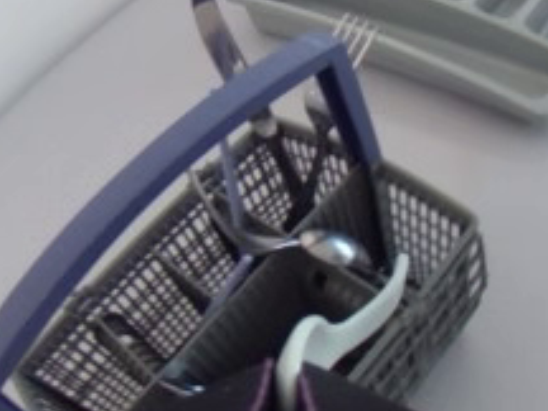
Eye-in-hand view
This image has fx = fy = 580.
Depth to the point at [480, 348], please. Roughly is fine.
~35 cm
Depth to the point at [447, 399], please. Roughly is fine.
~33 cm
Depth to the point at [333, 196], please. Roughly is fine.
~30 cm
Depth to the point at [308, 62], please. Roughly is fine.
~23 cm
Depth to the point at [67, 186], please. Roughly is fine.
~54 cm
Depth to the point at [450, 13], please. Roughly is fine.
~50 cm
